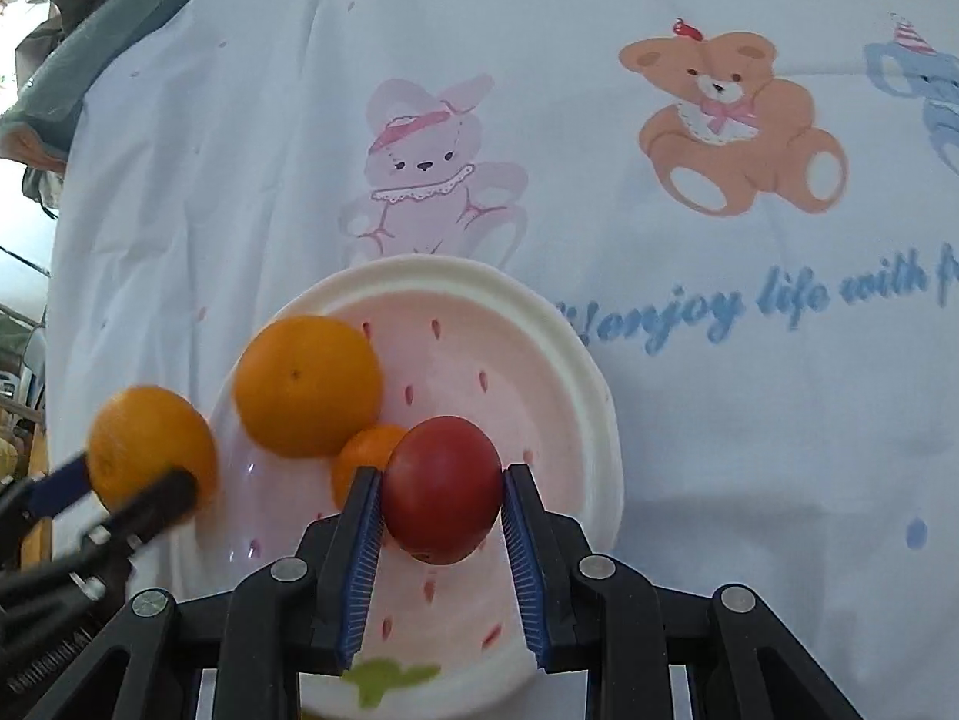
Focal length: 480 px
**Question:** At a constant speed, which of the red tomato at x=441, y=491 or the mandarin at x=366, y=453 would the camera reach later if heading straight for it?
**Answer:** the mandarin

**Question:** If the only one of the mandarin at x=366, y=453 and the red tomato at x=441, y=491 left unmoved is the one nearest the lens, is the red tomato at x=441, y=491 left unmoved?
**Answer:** yes

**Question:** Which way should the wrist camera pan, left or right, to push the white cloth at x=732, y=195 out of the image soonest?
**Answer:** left

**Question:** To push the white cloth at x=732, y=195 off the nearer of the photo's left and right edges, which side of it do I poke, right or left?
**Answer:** left

